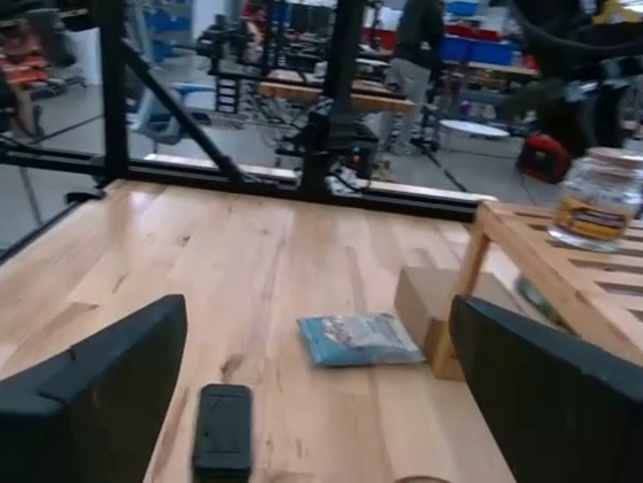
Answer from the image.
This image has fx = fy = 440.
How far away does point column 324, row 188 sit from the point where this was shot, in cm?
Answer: Depth: 80.8 cm.
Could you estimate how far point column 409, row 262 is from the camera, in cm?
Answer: 63.6 cm or so.
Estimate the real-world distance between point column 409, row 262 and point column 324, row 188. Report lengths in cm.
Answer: Looks like 24.5 cm.
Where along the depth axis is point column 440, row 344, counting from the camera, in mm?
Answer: The depth is 414 mm.
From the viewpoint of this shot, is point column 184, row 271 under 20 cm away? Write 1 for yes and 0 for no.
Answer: 0
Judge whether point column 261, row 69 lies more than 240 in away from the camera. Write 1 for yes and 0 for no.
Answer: 0
